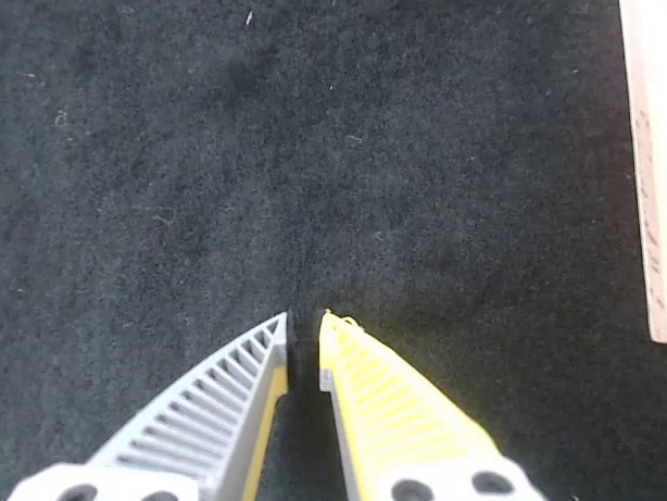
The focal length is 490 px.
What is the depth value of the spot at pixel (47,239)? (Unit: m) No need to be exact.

Approx. 0.14 m.

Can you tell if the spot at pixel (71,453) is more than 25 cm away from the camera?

Nope.

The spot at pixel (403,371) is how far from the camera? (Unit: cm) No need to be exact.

Approx. 10 cm.

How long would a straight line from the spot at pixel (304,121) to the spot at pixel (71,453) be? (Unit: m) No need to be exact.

Approx. 0.11 m.

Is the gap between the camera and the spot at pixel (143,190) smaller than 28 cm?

Yep.

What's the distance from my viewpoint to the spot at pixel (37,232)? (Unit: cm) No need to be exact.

Approx. 14 cm.

